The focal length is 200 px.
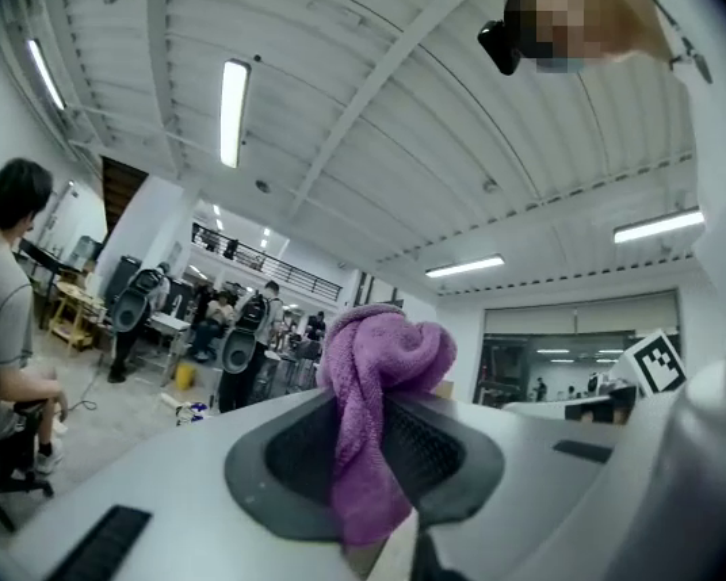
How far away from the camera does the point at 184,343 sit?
2355mm

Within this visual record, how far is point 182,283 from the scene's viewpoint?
238.5 cm

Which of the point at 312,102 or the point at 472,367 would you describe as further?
the point at 472,367

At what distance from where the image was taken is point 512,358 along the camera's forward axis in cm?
329.4

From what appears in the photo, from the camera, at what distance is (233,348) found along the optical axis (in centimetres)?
185.6

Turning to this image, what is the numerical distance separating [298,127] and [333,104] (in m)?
0.45

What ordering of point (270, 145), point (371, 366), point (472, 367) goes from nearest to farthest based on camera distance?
point (371, 366) → point (270, 145) → point (472, 367)

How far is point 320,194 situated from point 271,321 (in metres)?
1.68

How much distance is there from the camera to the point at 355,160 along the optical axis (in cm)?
182.7

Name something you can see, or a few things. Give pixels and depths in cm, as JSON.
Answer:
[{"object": "cloth", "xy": [377, 392], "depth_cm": 9.0}]

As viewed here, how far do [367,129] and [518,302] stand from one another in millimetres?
3789

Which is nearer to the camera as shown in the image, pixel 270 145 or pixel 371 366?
pixel 371 366

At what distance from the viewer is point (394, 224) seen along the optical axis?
2701 millimetres

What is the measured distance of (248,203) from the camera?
271.3 centimetres

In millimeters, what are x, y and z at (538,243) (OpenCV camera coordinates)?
(2240, -589, 2147)

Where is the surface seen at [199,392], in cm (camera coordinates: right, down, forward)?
(-206.3, 132.1, 202.6)

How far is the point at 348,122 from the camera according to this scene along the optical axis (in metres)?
1.28

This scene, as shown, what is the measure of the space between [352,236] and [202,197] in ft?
8.16
